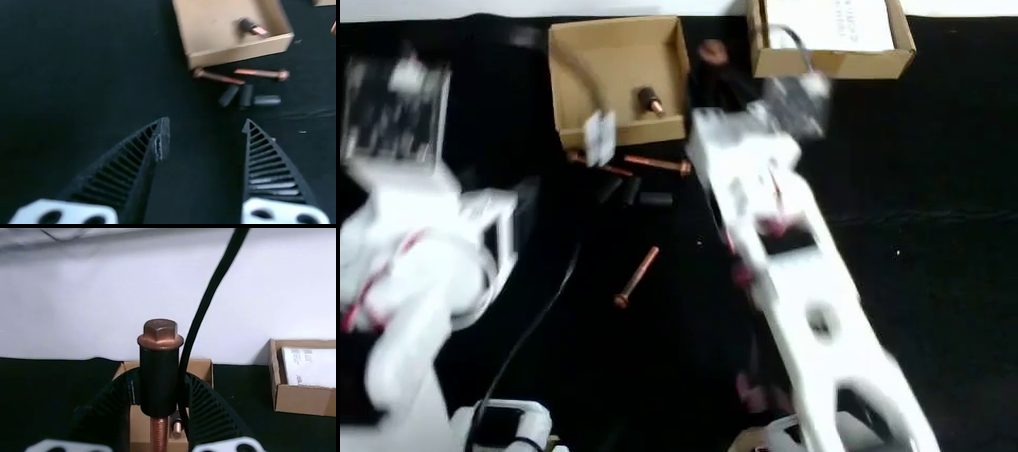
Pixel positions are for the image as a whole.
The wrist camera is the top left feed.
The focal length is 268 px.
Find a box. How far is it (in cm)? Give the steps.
Position in the image: (230, 11)
Edge pixels: (178, 25), (281, 5)
Apparent size = sqrt((281 - 178)^2 + (25 - 5)^2) = 105 px
True size ≈ 16.1 cm
Depth = focal length * true size / apparent size = 268 * 16.1 / 105 = 41.1 cm
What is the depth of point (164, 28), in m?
0.446
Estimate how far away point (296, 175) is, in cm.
9.0
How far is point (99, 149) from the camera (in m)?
0.361
